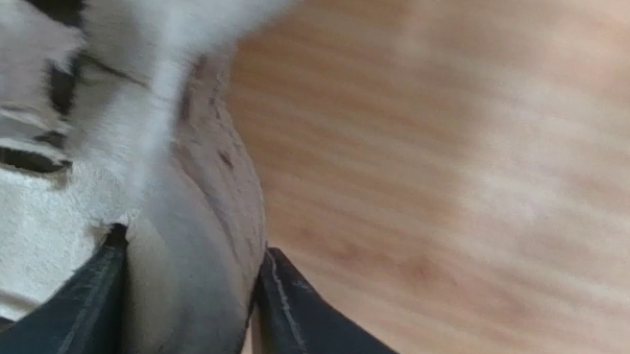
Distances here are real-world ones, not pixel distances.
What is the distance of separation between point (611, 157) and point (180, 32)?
0.094m

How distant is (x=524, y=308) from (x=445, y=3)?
7.0cm

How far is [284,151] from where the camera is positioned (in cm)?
16.3

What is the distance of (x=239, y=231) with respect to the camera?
12.6 centimetres

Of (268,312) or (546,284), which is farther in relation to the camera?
(546,284)

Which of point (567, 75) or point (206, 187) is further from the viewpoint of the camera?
point (567, 75)

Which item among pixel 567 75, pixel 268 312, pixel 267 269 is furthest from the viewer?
pixel 567 75

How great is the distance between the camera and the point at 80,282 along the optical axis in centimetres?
11.2

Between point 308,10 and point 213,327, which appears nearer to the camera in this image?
point 213,327

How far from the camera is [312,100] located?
15.9 cm

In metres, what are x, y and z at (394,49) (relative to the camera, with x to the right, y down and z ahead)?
(0.017, -0.028, 0.154)

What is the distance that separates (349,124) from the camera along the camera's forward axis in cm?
15.9

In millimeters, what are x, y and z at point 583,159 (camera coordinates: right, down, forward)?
(55, -4, 153)

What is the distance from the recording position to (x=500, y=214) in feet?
0.520

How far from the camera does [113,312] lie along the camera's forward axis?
0.348 feet

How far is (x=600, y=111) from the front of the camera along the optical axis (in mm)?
150

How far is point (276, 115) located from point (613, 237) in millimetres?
77

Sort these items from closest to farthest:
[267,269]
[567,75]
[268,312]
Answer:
[268,312] < [267,269] < [567,75]

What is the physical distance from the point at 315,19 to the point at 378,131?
0.029 meters

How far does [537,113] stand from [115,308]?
0.097 m

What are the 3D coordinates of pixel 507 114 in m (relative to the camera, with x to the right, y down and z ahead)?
(0.040, -0.013, 0.153)

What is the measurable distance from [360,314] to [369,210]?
0.027 m

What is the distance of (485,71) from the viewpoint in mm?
152
